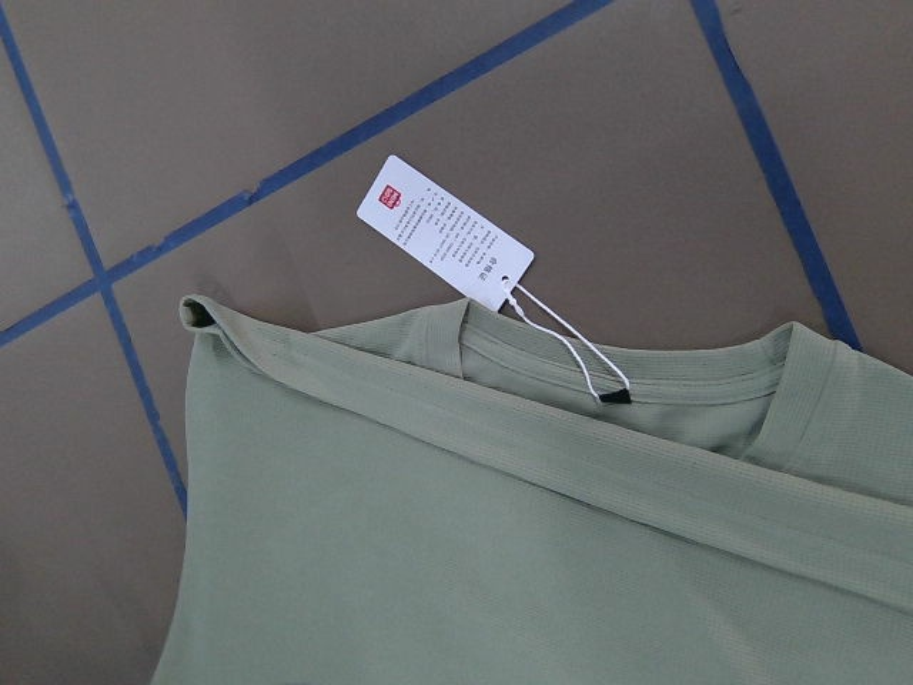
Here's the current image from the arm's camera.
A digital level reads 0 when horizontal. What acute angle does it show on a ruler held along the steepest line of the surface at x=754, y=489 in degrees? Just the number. 1
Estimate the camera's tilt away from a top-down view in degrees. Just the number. 18
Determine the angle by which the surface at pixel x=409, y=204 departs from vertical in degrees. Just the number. 89
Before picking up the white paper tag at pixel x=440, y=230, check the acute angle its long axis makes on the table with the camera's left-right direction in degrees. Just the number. 35
